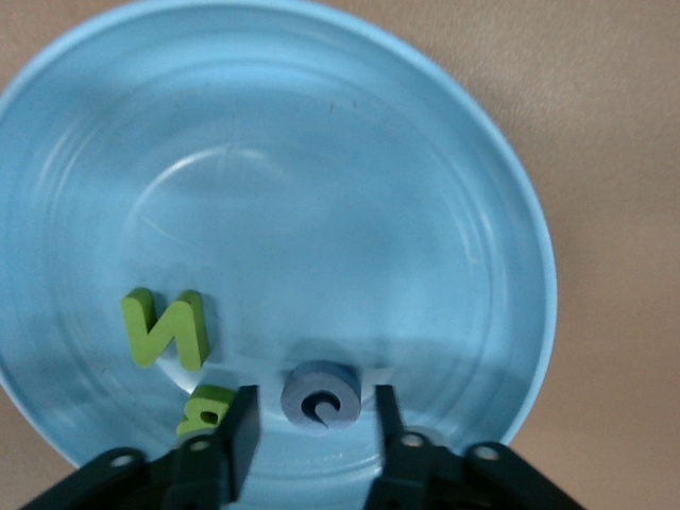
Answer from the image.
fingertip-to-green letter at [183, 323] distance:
6.1 centimetres
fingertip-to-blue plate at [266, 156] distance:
9.8 centimetres
